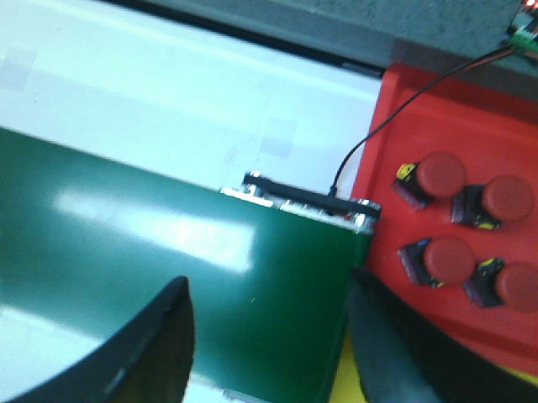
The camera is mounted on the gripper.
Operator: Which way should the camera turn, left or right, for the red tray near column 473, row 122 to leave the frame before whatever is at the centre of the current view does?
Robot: left
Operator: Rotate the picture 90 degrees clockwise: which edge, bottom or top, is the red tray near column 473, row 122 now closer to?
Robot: bottom
